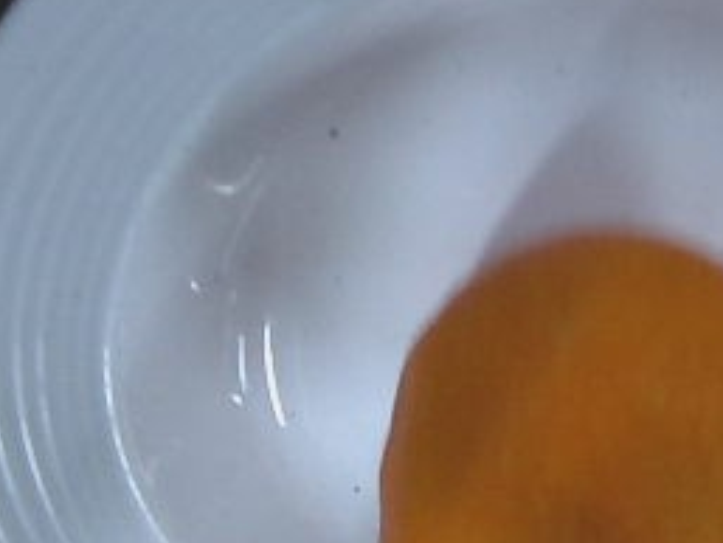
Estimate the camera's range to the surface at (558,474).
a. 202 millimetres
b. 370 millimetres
a

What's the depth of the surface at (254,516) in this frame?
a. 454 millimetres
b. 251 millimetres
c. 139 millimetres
b

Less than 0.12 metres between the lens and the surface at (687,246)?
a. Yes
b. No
b

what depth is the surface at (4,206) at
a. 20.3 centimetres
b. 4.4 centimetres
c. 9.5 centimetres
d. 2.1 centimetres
a

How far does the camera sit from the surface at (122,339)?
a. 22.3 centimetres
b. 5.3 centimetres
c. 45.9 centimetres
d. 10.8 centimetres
a

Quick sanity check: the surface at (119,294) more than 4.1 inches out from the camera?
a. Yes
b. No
a

